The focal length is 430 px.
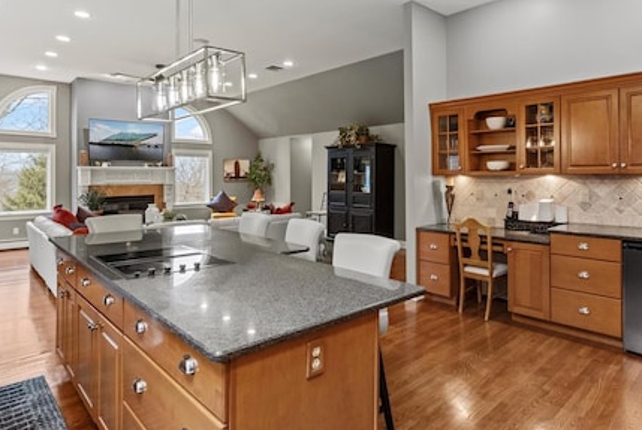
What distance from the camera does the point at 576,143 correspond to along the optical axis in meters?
3.69

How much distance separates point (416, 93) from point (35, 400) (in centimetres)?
399

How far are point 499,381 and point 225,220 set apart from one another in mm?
4548

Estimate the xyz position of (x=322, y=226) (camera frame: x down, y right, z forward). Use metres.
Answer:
(0.07, 0.02, 3.09)

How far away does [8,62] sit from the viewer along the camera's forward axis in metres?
6.87

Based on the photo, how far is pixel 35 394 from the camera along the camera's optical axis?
288cm

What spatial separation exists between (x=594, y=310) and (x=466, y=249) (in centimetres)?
116

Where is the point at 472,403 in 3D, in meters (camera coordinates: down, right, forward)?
(1.11, 0.91, 2.65)

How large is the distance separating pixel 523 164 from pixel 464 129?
70cm

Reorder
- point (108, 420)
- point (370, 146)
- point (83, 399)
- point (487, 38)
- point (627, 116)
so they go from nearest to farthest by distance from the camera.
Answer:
point (108, 420) → point (83, 399) → point (627, 116) → point (487, 38) → point (370, 146)

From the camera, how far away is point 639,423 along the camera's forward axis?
95.1 inches

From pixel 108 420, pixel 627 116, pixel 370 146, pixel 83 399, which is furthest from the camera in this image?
pixel 370 146

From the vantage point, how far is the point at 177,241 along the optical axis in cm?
312

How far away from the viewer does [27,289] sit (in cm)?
535

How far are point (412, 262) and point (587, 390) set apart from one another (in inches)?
81.9

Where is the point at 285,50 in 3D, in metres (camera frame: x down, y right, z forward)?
(-2.43, -0.52, 6.15)

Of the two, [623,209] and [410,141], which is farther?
[410,141]

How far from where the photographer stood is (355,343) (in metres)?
1.60

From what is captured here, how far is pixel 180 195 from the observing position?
10121mm

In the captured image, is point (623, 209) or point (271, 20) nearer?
point (623, 209)

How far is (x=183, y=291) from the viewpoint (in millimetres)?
1799

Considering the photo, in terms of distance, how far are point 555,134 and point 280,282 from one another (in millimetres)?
3150

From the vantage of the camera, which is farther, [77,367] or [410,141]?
[410,141]
